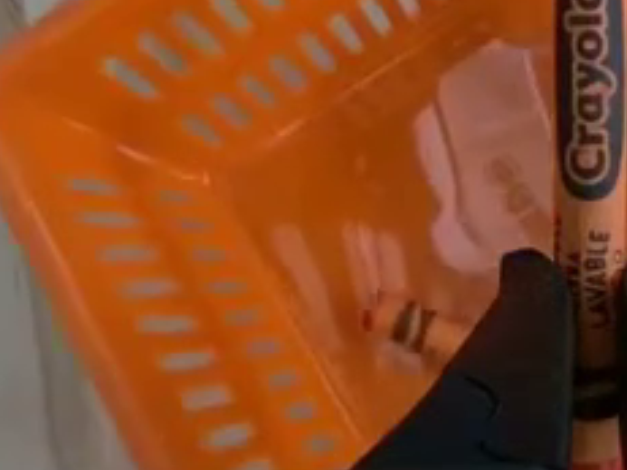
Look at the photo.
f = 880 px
What is the true 3D distance from the orange basket at (223, 96) to the orange crayon at (587, 96) (inches)? Just the number. Answer: 3.9
Is the gap between the camera and the orange basket at (223, 96) smaller than 3.9 inches? Answer yes or no. Answer: No.
Is the orange crayon at (587, 96) or is the spot at pixel (530, 52) the farther one from the camera? Answer: spot at pixel (530, 52)
How far back from the lens is the spot at pixel (335, 107) (inches)? Just the number. Answer: 7.5
At what distance from the camera does the spot at pixel (530, 4) appear (inches)? Just the number. Answer: 7.1
I'm trying to tell which is farther from the camera, the spot at pixel (245, 457) or the spot at pixel (316, 175). Answer: spot at pixel (316, 175)
Roughly how far is the spot at pixel (579, 245) from the spot at pixel (316, 175) in the actual scene (inches)? Just the number. Answer: 4.0
